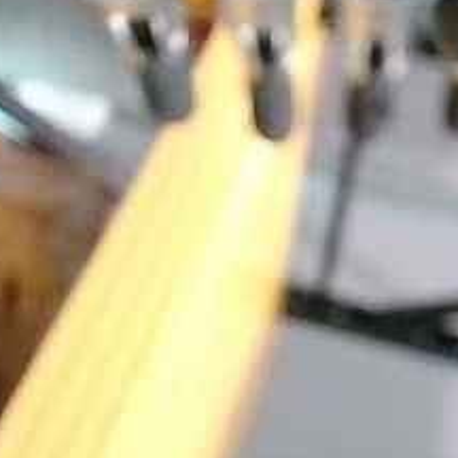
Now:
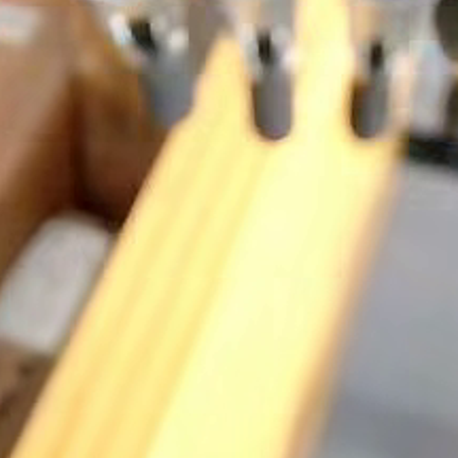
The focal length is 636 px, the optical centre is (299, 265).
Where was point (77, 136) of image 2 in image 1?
out of view
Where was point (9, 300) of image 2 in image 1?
out of view
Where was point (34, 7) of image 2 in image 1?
out of view
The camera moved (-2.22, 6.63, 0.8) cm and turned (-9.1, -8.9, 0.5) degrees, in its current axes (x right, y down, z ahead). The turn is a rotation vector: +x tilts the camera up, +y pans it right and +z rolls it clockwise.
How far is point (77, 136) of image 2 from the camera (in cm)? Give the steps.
Match in image 1: out of view, so can't triangulate
Depth by eye ≈ 48.3 cm
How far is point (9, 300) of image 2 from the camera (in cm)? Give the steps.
Match in image 1: out of view, so can't triangulate
Depth by eye ≈ 44.4 cm
